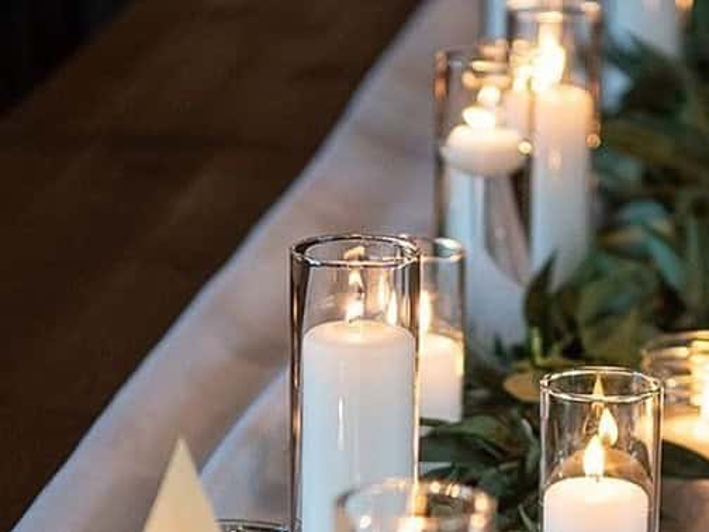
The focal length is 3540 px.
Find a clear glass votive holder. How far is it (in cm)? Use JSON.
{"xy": [343, 424], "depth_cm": 158.7}
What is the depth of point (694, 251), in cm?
223.3
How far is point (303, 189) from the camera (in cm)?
247.3
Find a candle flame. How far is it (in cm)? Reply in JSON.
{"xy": [547, 58], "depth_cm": 223.2}
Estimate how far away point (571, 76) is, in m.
2.249
